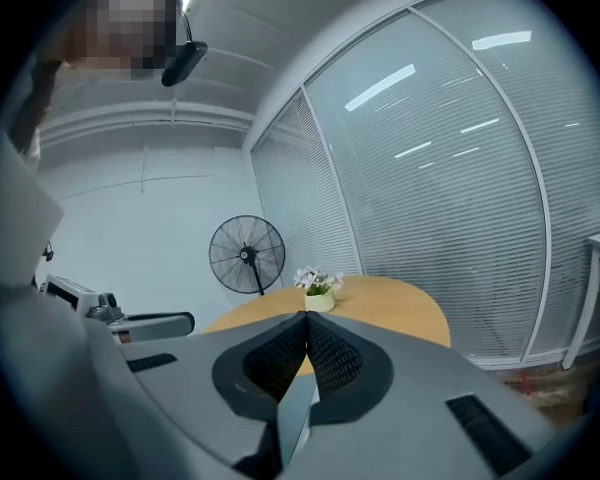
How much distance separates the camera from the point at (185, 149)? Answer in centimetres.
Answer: 149.3 cm
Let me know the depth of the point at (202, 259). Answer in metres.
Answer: 1.464 m
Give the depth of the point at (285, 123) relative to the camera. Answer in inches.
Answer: 48.3 in
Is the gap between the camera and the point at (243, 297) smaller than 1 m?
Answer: no
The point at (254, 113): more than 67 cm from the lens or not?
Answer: yes
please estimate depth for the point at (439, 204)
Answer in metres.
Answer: 0.553 m
